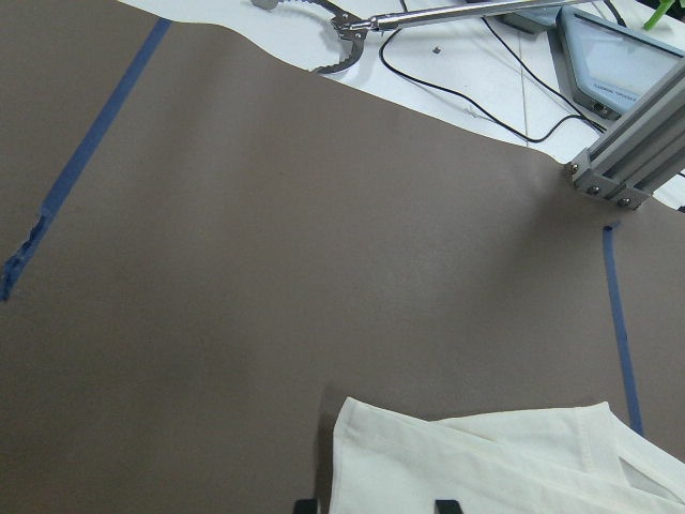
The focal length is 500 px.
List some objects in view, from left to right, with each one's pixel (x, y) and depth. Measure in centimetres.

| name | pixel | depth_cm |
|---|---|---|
| metal grabber tool | [349, 27] | 60.2 |
| grey electronic device | [535, 20] | 75.9 |
| white cloth | [575, 460] | 30.7 |
| grey electronic device | [611, 65] | 76.4 |

